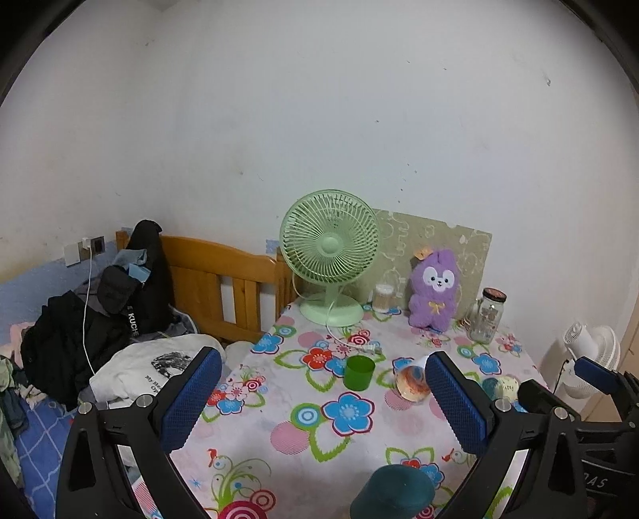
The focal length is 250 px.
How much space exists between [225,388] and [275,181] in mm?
584

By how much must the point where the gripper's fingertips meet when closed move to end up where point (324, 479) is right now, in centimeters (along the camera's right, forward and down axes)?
(0.4, 10.3, 21.9)

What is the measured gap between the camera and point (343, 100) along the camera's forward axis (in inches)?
22.53

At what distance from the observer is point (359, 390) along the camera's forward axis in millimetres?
399

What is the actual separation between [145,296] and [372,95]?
3.184 ft

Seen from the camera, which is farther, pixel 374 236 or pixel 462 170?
pixel 462 170

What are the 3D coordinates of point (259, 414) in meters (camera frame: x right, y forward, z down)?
(-0.096, 0.330, 0.209)

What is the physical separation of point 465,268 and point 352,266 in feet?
1.253

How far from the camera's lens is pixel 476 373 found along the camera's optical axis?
43.8 cm

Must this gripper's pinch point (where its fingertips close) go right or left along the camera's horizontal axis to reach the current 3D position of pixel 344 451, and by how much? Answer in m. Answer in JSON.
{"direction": "right", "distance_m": 0.031}

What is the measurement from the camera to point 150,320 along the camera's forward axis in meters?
0.723

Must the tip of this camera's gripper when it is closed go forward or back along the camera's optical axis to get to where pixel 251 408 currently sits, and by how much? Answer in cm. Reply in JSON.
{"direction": "forward", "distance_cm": 20.7}

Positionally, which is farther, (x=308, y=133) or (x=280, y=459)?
(x=308, y=133)

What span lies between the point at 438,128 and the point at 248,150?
58.0cm

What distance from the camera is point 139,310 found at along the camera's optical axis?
682 millimetres

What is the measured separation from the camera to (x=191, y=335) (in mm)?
673

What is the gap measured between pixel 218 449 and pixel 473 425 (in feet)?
1.071

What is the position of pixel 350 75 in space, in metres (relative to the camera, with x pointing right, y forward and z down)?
(0.083, 0.537, -0.601)

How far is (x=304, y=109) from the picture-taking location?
1.984 ft

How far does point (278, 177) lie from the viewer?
2.263ft

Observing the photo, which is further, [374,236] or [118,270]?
[118,270]

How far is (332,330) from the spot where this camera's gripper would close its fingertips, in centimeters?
46.4

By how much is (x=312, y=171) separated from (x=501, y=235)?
0.597 m

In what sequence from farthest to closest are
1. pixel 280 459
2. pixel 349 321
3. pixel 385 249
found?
pixel 385 249 > pixel 349 321 > pixel 280 459

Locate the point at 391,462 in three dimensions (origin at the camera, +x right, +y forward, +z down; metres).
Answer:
(0.096, 0.259, 0.253)

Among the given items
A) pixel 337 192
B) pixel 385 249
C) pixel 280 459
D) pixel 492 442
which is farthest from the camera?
pixel 385 249

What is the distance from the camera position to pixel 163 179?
78.1 cm
